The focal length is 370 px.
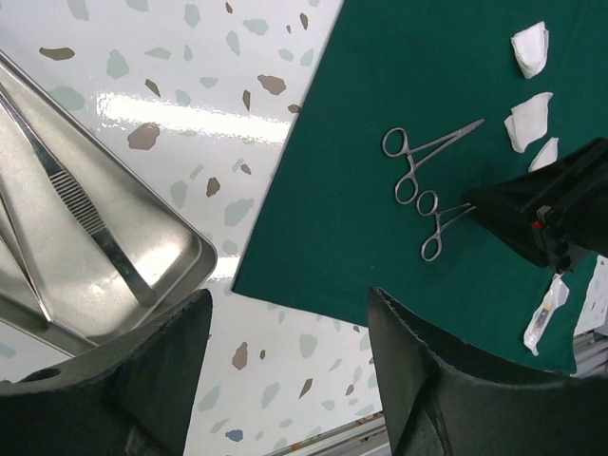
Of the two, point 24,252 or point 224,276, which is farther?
point 224,276

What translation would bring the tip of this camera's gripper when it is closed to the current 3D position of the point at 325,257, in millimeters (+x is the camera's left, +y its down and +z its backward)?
(-20, -3, -145)

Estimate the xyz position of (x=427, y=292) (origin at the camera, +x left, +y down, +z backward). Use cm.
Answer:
(-11.8, 6.1, -37.2)

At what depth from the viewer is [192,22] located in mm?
213

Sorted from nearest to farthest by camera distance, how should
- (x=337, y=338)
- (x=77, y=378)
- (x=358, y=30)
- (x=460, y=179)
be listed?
(x=77, y=378), (x=358, y=30), (x=337, y=338), (x=460, y=179)

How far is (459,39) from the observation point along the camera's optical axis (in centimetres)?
33.8

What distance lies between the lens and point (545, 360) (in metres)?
0.540

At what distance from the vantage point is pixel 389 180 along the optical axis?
319mm

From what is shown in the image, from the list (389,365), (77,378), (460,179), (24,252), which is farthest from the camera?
(460,179)

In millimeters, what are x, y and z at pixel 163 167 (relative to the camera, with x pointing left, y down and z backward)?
(86, -37, -217)

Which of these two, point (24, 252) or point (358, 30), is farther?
point (358, 30)

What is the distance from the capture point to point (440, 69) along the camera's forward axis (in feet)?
1.087

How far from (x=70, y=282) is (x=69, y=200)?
0.146 feet

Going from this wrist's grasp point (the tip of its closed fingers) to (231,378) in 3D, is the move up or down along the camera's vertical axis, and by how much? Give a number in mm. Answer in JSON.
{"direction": "down", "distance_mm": 82}

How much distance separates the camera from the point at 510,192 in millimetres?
338

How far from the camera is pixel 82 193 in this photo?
19.6 centimetres

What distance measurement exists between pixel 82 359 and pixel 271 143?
19.5 centimetres

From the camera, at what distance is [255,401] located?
28.0 centimetres

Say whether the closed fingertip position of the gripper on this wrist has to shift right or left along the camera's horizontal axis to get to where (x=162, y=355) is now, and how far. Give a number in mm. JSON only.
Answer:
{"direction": "left", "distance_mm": 29}

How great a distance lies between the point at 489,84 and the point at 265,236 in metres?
0.286

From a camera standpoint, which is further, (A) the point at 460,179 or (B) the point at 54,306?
(A) the point at 460,179

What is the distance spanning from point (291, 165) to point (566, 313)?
53.4cm

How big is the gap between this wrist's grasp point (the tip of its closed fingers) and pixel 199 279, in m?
0.099

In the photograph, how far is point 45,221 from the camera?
0.621ft

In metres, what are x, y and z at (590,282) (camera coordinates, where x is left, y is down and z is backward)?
(-0.466, 0.086, -0.608)

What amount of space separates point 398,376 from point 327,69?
0.753 ft

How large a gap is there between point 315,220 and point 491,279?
0.267m
